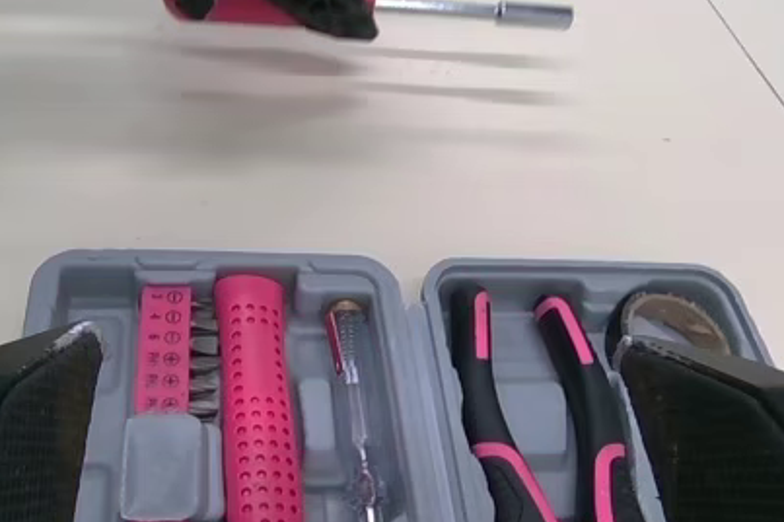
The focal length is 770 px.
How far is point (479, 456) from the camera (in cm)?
22.8
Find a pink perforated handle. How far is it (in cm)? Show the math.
Location: (259, 431)
Opposite edges: (224, 437), (294, 433)
Apparent span = sqrt((294 - 224)^2 + (437 - 433)^2) = 70 px
True span: about 2.1 cm
Depth = focal length * true span / apparent span = 770 * 2.1 / 70 = 23.1 cm
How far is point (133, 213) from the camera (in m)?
0.284
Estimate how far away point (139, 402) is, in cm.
22.1
